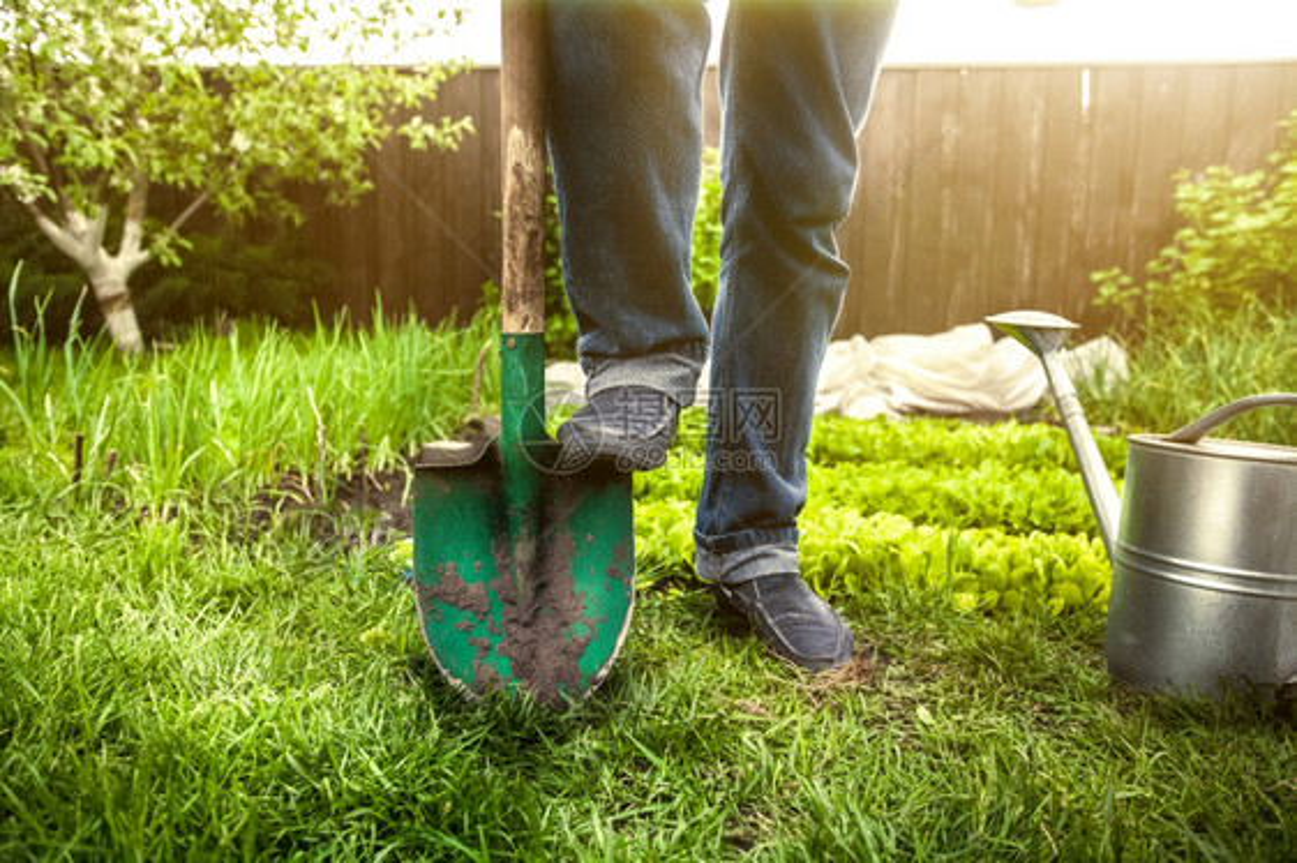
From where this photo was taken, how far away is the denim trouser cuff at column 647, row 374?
1156 mm
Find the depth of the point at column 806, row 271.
1249 mm
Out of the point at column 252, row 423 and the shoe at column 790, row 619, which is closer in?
The shoe at column 790, row 619
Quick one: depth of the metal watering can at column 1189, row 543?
1121 mm
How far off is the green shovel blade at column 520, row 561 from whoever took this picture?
1073 mm
